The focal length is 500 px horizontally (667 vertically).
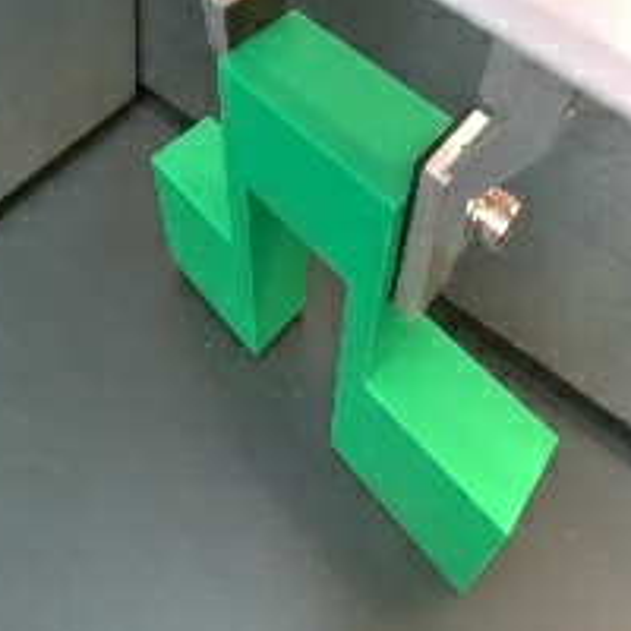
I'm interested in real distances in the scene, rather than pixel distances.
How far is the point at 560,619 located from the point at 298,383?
0.111 metres

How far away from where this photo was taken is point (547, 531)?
0.595 ft

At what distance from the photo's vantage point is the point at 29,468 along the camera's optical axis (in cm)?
18.6

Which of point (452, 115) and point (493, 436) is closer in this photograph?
point (493, 436)

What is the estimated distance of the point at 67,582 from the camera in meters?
0.167

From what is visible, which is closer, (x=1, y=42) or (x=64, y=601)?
(x=64, y=601)

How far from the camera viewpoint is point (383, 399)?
0.164 meters

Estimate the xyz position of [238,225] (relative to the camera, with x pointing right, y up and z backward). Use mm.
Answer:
(-29, 25, -182)

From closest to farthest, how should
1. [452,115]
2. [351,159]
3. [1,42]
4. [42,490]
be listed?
[351,159], [42,490], [452,115], [1,42]

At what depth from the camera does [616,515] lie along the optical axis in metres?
0.185

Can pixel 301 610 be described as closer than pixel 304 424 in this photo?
Yes

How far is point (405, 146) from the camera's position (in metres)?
0.130

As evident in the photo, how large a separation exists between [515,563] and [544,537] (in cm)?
1.4

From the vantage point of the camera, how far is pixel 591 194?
0.194 metres

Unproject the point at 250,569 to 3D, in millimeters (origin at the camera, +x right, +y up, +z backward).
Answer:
(-22, -66, -172)

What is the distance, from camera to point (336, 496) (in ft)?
0.607

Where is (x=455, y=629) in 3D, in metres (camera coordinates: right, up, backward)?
(0.046, -0.077, -0.165)

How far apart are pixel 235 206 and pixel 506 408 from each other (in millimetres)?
106

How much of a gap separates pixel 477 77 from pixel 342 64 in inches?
3.61

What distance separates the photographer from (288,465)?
19.0 cm

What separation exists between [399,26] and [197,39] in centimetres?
11.8

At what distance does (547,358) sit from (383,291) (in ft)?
0.320

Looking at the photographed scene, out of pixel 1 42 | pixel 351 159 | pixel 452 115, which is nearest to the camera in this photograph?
pixel 351 159
